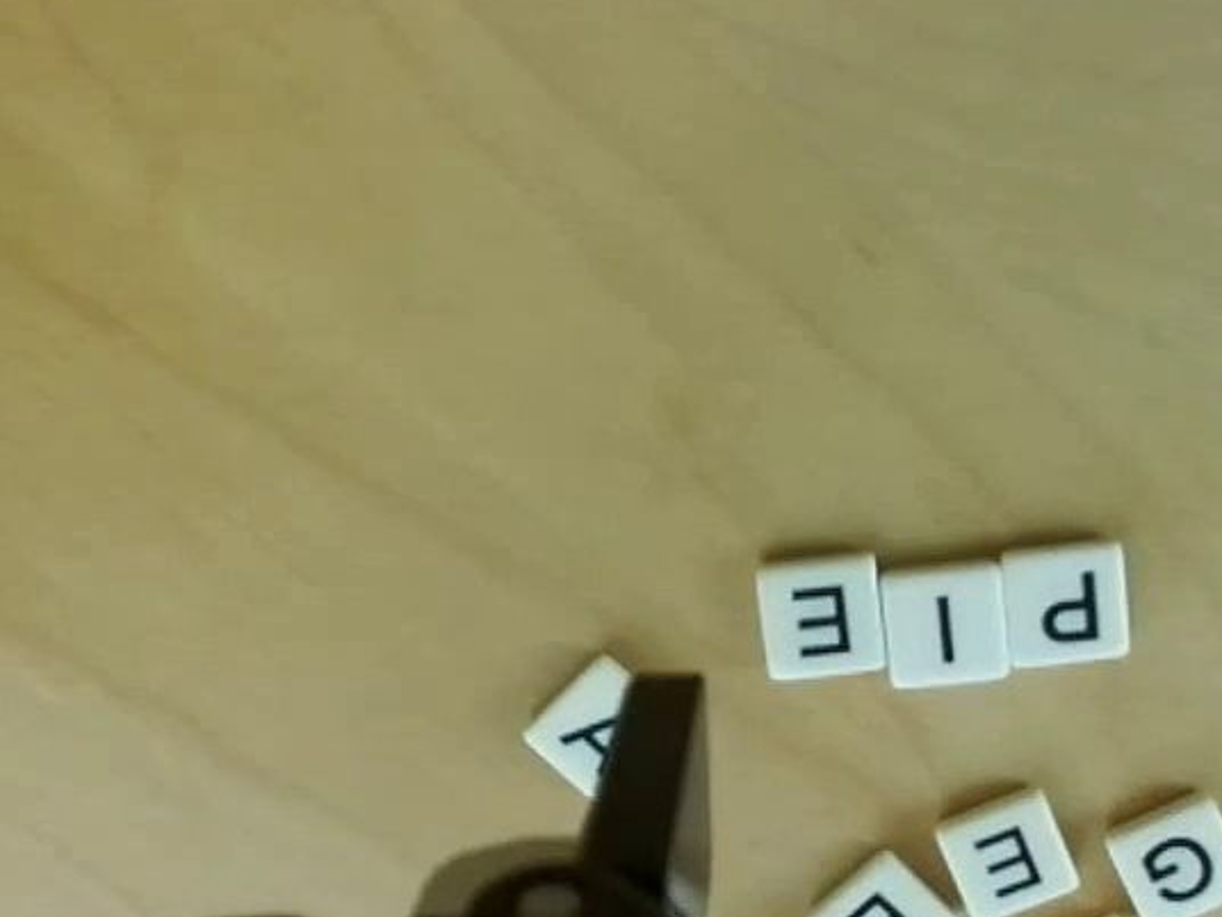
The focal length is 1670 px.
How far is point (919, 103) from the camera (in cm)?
23.9
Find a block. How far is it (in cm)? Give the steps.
Pixel: (1008, 854)
Edge pixels: (951, 880), (1061, 835)
Span in the image = √((1061 − 951)² + (880 − 835)²) = 119 px
Actual span ≈ 1.9 cm
Depth = focal length × actual span ÷ span in the image = 1670 × 1.9 ÷ 119 = 26.7 cm
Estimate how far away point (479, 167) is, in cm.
24.2
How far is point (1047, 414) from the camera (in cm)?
25.2
